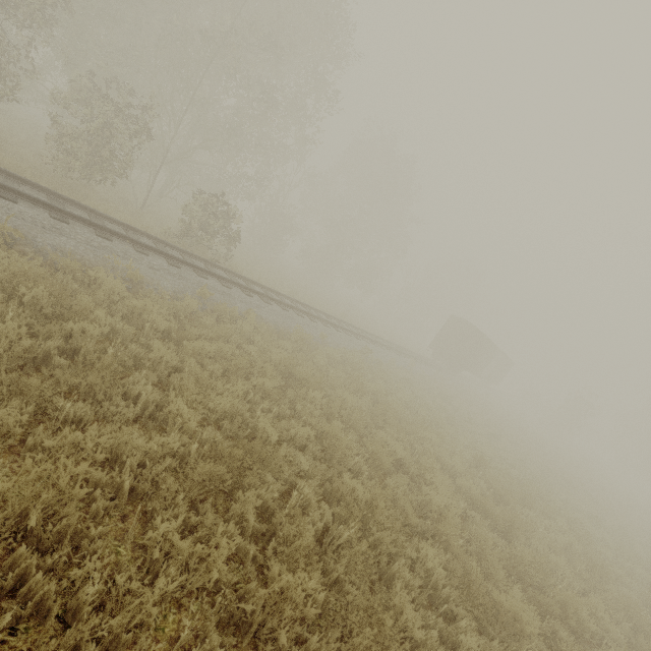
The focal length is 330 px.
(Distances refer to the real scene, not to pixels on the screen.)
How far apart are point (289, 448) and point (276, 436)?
1.51 feet

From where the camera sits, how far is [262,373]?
7.90 meters

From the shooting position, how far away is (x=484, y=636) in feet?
15.5

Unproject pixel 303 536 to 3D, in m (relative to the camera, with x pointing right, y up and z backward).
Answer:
(-0.27, -2.61, -4.02)

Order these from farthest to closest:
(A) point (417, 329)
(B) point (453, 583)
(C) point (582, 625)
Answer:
(A) point (417, 329) → (C) point (582, 625) → (B) point (453, 583)

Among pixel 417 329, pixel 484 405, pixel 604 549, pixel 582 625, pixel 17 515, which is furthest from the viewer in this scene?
pixel 417 329

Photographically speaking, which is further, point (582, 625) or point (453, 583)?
point (582, 625)

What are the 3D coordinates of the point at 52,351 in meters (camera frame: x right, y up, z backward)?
(-3.92, -0.37, -4.67)

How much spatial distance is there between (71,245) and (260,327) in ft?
17.9

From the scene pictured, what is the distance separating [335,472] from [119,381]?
3.92m

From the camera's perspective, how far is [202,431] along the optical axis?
524 centimetres

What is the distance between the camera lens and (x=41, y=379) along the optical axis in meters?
4.21

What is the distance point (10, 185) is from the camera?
25.1 feet

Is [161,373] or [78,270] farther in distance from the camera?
[78,270]

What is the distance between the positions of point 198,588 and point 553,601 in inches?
252

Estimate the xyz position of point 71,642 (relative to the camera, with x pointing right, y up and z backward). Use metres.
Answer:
(-1.71, -2.14, -2.20)

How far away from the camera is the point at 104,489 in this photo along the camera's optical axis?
3.58 metres

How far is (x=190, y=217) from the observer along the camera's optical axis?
47.9 feet

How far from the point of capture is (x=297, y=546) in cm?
385

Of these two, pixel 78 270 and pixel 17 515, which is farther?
pixel 78 270

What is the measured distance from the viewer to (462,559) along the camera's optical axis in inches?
227

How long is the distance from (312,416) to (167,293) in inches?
205
